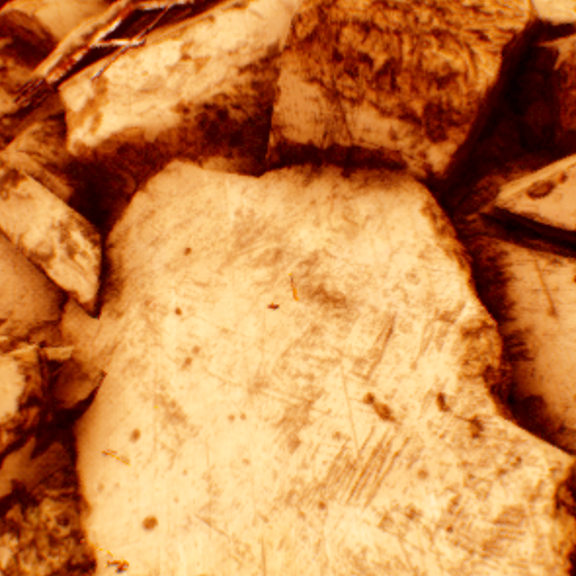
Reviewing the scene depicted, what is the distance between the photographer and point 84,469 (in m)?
4.02

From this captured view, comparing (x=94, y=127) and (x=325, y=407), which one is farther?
(x=94, y=127)

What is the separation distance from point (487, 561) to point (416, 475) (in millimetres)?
487

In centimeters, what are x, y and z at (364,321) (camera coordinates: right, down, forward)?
(44, 19, 367)

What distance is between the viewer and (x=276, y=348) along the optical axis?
3839mm

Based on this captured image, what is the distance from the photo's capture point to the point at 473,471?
3.02 m

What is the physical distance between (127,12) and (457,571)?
5.62 metres

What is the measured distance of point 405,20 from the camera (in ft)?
12.5

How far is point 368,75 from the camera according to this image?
3.81m

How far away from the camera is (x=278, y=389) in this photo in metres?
3.69

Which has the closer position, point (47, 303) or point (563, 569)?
point (563, 569)

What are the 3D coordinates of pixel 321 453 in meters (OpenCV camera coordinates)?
(0.17, 0.89, 3.39)

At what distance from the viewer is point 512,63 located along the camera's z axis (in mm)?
4260

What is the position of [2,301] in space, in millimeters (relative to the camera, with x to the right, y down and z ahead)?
(-2435, 114, 5263)

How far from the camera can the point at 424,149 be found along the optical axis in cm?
390

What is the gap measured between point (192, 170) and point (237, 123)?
0.53m

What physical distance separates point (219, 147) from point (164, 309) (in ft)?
5.02

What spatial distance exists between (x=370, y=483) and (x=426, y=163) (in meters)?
1.97

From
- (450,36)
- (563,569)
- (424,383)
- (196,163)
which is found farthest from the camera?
(196,163)

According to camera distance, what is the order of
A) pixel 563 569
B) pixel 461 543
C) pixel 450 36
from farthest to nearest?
pixel 450 36
pixel 461 543
pixel 563 569

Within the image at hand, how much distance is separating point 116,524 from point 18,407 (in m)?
0.91

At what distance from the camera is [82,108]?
5.34 m

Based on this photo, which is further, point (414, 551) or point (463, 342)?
point (463, 342)
